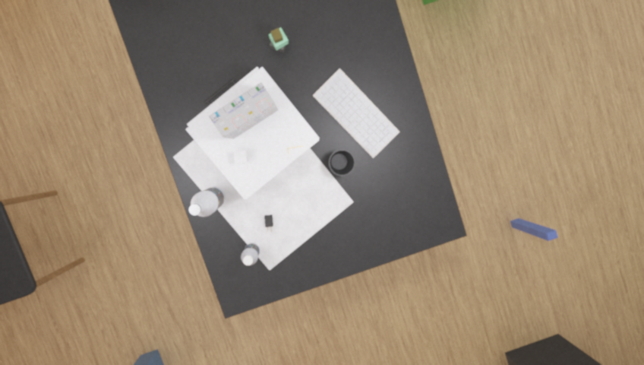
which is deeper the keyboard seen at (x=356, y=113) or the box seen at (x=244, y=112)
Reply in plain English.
Comparing how far the keyboard seen at (x=356, y=113) and the box seen at (x=244, y=112) are from the camera, the farther is the keyboard.
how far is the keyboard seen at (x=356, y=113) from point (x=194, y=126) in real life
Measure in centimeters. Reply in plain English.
A straight line from point (x=194, y=126) to the keyboard seen at (x=356, y=113) would be 54 cm long.
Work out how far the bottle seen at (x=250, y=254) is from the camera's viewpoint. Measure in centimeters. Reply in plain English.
The photo places the bottle seen at (x=250, y=254) at a depth of 140 cm.
